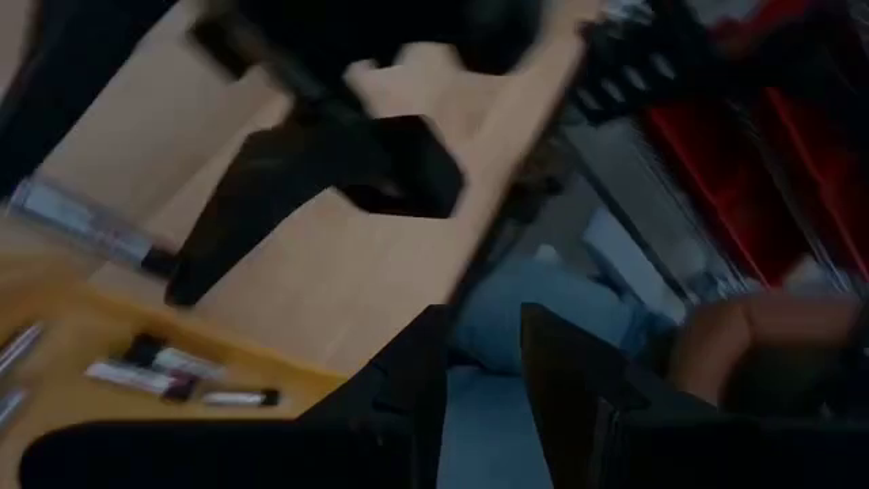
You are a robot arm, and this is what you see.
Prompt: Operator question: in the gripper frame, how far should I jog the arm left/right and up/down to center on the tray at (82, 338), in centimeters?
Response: 19.3 to the left, 6.4 down

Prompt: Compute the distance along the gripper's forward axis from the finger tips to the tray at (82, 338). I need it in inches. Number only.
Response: 3.8

